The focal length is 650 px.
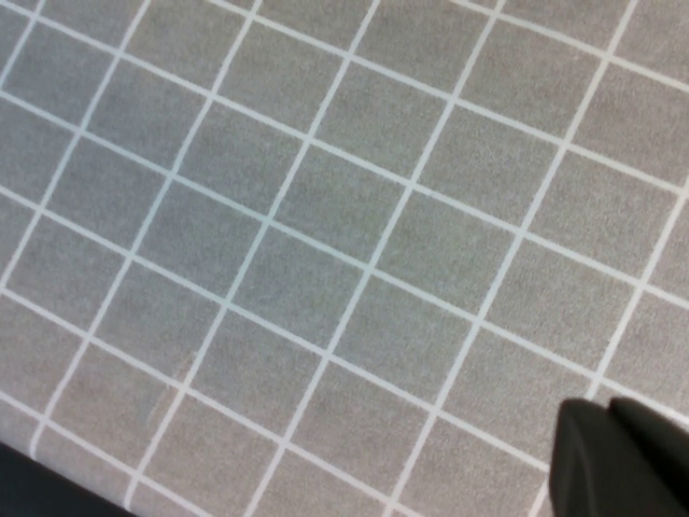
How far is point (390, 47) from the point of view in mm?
286

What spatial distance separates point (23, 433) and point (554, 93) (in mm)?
272

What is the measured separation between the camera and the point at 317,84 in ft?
0.95

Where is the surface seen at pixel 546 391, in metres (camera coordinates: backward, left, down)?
(-0.261, -0.081, 0.047)

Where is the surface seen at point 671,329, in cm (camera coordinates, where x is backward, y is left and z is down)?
(-25.7, -12.8, 2.2)

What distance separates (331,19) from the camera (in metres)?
0.29

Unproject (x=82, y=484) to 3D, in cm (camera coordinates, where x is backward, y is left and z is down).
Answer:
(-28.5, 11.2, 9.1)

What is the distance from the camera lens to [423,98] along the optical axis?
0.28 meters

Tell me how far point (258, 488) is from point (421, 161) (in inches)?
6.06

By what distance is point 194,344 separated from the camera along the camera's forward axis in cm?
28.4

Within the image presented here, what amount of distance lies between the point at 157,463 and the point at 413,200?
0.514 ft

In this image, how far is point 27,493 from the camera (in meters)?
0.28

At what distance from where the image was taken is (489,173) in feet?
0.90

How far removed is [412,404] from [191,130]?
0.508ft

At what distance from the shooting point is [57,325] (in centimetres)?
29.4

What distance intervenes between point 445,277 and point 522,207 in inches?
1.68

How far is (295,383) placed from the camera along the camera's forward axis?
27.6 centimetres
